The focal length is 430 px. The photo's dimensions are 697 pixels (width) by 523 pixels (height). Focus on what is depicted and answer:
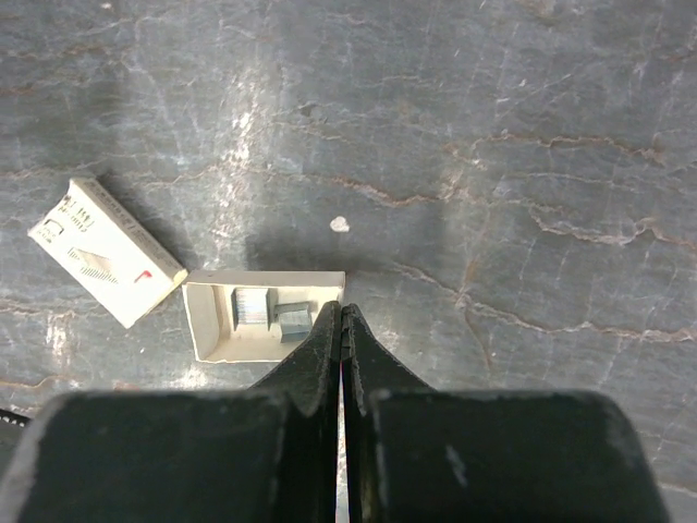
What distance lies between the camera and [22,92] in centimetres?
16.2

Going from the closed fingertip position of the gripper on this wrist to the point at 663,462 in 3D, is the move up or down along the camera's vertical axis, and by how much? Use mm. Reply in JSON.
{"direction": "down", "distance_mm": 69}

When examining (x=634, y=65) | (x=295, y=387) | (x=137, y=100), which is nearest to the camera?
(x=295, y=387)

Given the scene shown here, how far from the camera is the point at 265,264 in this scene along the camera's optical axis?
17.4 cm

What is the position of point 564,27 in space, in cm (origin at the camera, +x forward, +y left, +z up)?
(13.6, -7.0, 7.6)

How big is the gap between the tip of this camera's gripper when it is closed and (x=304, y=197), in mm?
47

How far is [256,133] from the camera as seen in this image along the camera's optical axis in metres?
0.158

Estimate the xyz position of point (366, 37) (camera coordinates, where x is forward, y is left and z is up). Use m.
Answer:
(0.143, -0.007, 0.076)

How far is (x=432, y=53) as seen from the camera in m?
0.143

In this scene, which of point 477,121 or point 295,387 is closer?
point 295,387

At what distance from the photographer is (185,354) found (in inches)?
7.58

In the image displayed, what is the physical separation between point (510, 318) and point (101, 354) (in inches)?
7.21

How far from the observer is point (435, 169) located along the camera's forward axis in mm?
155

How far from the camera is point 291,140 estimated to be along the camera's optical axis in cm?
15.7

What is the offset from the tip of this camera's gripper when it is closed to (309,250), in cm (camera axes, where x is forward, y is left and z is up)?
(2.1, 1.2, 2.3)

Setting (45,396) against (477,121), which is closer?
(477,121)

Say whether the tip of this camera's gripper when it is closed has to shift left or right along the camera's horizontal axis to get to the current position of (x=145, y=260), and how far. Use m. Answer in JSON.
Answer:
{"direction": "left", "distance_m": 0.074}

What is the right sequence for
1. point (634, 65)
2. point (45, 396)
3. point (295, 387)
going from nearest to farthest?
point (295, 387), point (634, 65), point (45, 396)

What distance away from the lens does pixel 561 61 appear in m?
0.139

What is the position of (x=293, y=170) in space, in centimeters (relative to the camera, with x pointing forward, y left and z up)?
(16.0, 2.0, 3.5)

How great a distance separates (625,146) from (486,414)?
0.492ft

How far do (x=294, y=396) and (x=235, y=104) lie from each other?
0.118 m

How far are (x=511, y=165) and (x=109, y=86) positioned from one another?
0.494 feet

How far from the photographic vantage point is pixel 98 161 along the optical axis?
16.8cm

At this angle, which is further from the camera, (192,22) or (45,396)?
(45,396)

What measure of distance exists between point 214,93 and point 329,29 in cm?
4.7

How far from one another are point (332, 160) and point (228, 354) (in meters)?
0.080
